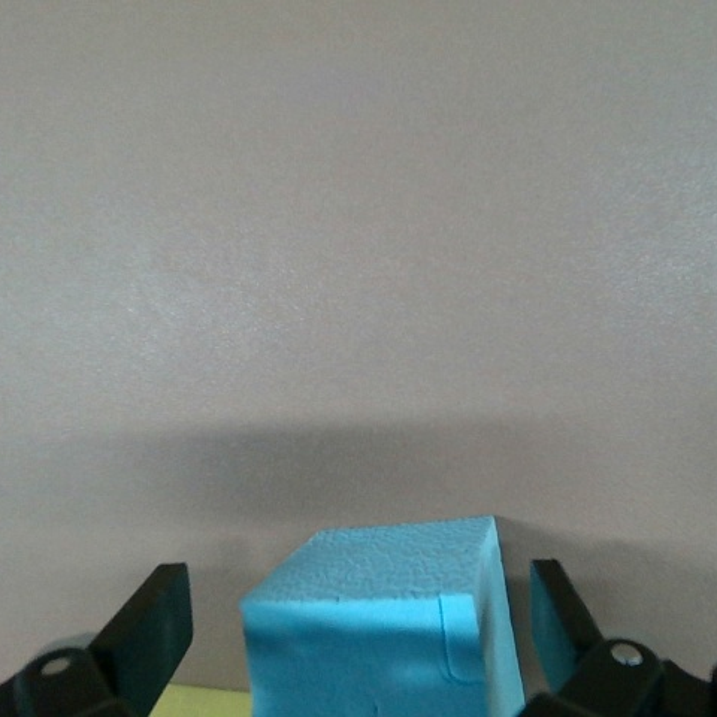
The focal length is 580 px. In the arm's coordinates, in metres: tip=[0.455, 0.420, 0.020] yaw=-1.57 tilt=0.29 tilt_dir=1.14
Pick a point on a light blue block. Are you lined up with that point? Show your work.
Light blue block: pixel (374, 628)
Going straight down, the gripper lands at: (361, 571)
Offset right in the picture ≈ 0.015 m
Offset up in the picture ≈ 0.001 m
Picture right, in the arm's axes = (cos(yaw), sin(yaw)) = (cos(-1.57), sin(-1.57)) = (0.001, -1.000)
Picture up, in the arm's axes = (-sin(yaw), cos(yaw)) = (1.000, 0.001)
Move = offset right · picture right + offset up · picture up = 0.015 · (0.001, -1.000) + 0.001 · (1.000, 0.001) = (0.001, -0.015) m
New position = tip + move = (0.455, 0.420) + (0.001, -0.015) = (0.456, 0.405) m
Distance to move = √(0.001² + (-0.015)²) = 0.015 m
Lined up (within 0.02 m)? 0.015 < 0.02, so yes
